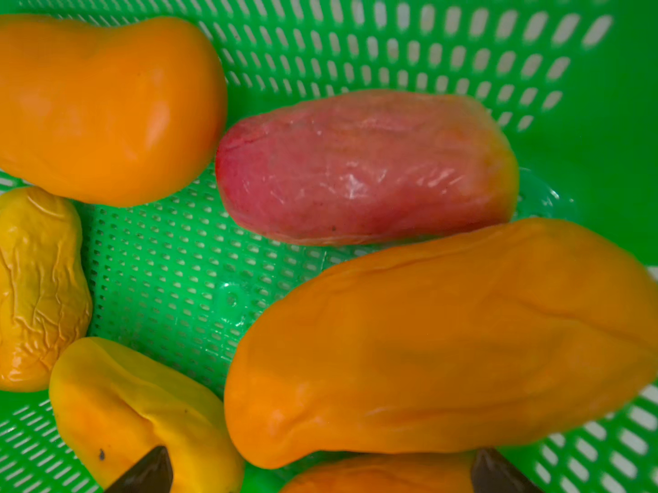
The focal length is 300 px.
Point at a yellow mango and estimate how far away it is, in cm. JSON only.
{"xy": [127, 404], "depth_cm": 15.6}
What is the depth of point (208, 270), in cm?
18.4
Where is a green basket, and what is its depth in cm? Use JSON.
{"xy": [620, 89], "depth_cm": 8.5}
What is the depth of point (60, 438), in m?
0.19
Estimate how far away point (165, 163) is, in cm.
14.0
